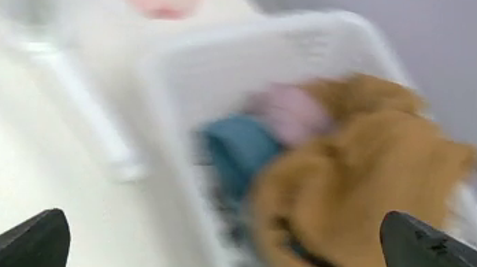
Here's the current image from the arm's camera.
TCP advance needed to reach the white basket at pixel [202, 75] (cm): 31.7
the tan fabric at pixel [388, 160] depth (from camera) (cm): 41.1
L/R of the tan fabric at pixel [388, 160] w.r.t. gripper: right
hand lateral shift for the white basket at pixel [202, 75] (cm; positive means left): +3.4
